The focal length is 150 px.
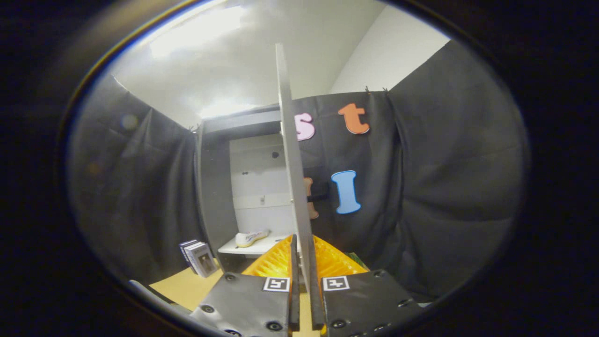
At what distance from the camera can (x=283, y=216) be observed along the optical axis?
0.75m

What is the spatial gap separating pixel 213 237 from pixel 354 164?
0.87 metres

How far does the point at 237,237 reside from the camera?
1.700ft

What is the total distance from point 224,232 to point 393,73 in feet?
5.04

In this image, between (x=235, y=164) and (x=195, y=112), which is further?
(x=195, y=112)

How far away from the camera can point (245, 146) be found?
80.2 centimetres

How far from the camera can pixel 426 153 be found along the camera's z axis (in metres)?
0.60

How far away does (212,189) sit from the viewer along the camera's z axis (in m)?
0.55

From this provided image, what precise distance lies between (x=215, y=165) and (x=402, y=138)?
104.9cm

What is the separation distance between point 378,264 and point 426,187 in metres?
0.77

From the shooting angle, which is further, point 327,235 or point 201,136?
point 327,235

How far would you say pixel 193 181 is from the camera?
3.174ft

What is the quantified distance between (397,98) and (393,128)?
0.815 ft

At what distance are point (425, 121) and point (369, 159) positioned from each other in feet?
1.48

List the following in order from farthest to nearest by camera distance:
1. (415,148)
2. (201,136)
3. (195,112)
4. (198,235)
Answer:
1. (195,112)
2. (198,235)
3. (415,148)
4. (201,136)

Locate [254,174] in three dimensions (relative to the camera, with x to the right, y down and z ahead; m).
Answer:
(-0.260, -0.001, 0.782)

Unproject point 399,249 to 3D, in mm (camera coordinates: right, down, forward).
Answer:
(674, 602, 798)

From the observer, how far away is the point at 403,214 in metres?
0.81

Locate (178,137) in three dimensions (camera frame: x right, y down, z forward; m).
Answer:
(-0.945, -0.322, 0.834)

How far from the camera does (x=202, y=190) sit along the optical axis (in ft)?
1.52

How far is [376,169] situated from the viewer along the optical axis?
0.87 metres

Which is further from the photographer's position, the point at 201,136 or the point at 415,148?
the point at 415,148

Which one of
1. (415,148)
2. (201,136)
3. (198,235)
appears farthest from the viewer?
(198,235)
